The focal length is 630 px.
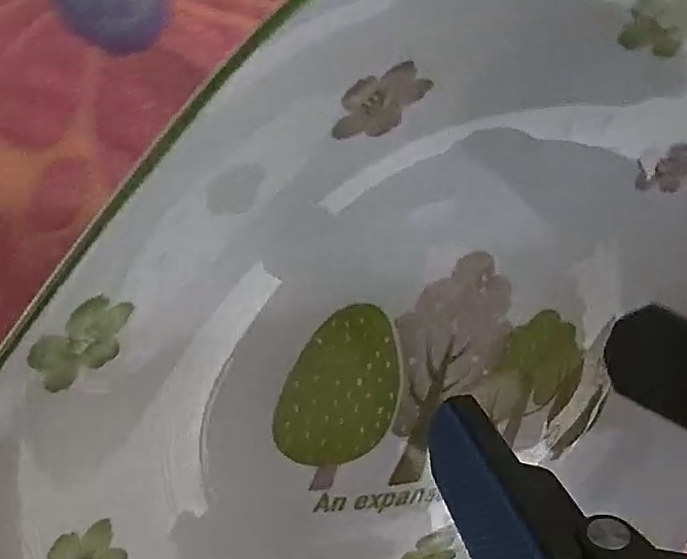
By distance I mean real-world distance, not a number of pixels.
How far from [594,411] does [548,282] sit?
3.7 centimetres

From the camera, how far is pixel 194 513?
110 millimetres

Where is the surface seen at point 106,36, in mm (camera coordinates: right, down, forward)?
(-49, -51, 120)

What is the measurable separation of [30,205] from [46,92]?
0.024m

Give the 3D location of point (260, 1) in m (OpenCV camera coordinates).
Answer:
(-0.017, -0.063, 0.132)

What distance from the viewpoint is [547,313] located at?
13.2 centimetres

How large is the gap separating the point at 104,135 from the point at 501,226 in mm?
83

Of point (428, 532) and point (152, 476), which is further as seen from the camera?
point (428, 532)

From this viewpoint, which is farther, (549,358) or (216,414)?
(549,358)

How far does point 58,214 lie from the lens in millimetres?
119

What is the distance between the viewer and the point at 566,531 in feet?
0.262

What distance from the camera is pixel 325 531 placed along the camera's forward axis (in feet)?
0.399

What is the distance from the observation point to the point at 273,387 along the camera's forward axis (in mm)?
114

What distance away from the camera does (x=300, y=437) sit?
0.386 feet

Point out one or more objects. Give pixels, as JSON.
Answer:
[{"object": "white square plate", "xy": [431, 186]}]

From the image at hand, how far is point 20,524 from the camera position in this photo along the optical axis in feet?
0.279

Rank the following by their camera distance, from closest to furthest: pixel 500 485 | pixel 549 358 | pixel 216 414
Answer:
pixel 500 485
pixel 216 414
pixel 549 358
